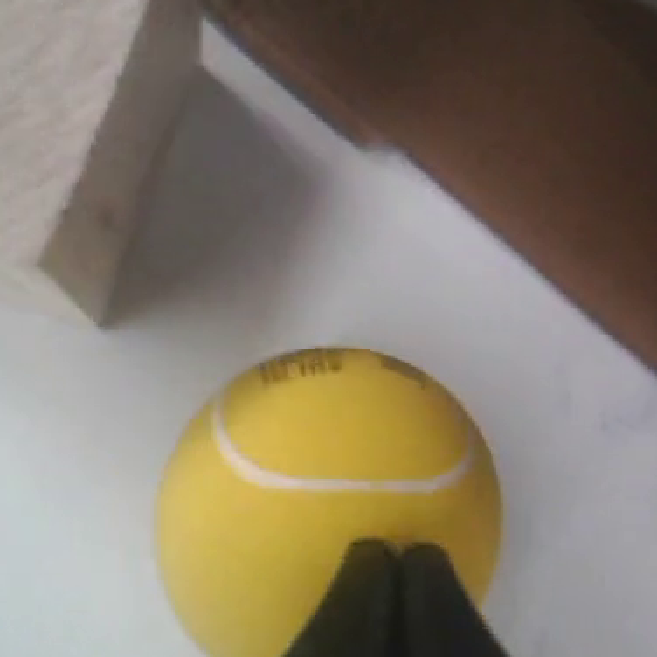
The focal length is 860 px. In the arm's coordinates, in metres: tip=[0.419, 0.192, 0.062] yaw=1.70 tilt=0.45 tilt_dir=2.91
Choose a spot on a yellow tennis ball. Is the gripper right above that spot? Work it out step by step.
Yellow tennis ball: at (325, 449)
Going straight down, the gripper lands at: (344, 560)
Gap right in the picture ≈ -0.009 m
Gap up in the picture ≈ 0.021 m
Picture right, in the arm's axes = (cos(yaw), sin(yaw)) = (cos(1.70), sin(1.70)) = (-0.129, 0.992)
Picture up, in the arm's axes = (-sin(yaw), cos(yaw)) = (-0.992, -0.129)
Move = gap right × picture right + gap up × picture up = -0.009 × (-0.129, 0.992) + 0.021 × (-0.992, -0.129) = (-0.020, -0.012) m
New position = tip + move = (0.419, 0.192) + (-0.020, -0.012) = (0.399, 0.180) m
Distance to move = √((-0.020)² + (-0.012)²) = 0.023 m
Lined up (within 0.02 m)? 0.023 ≥ 0.02, so no
